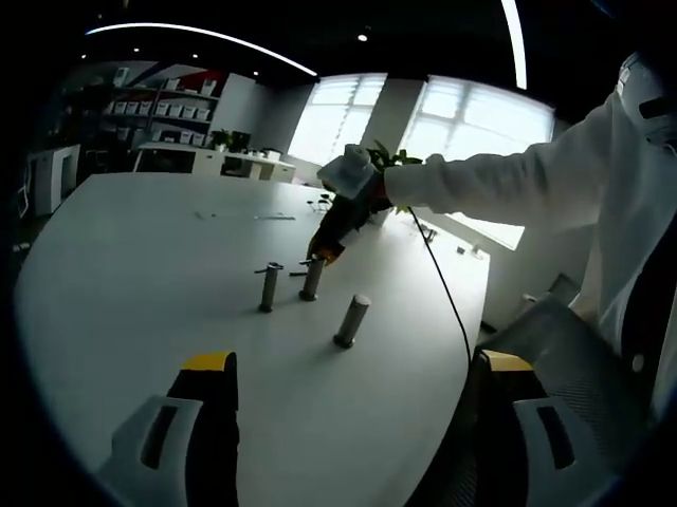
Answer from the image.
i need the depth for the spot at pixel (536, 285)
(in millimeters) 1749 mm.
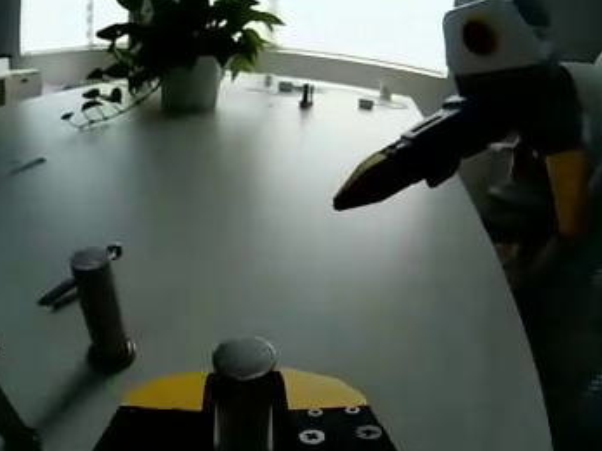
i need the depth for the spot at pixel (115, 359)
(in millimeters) 163 mm.
